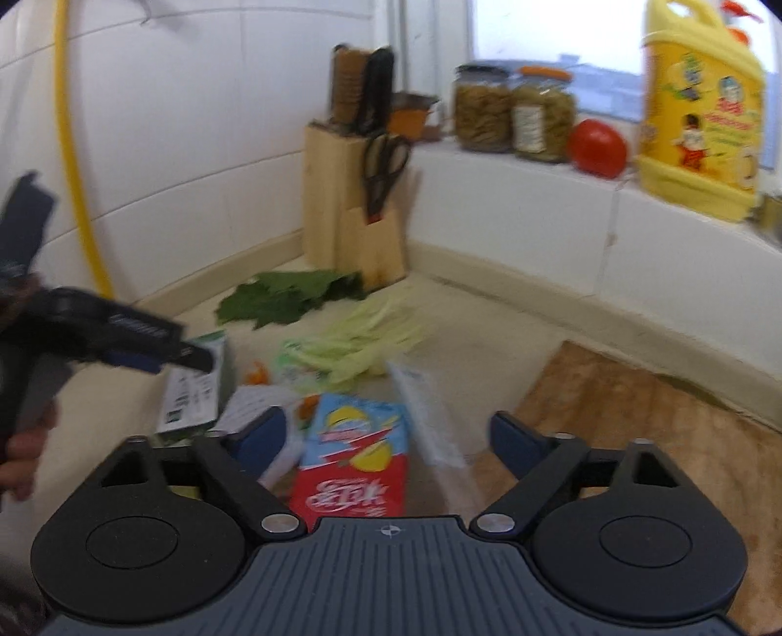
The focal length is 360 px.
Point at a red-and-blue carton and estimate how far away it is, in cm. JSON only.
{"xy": [355, 463], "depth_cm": 20.8}
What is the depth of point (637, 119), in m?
0.355
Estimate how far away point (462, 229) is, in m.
0.447
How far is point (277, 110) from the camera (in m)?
0.452
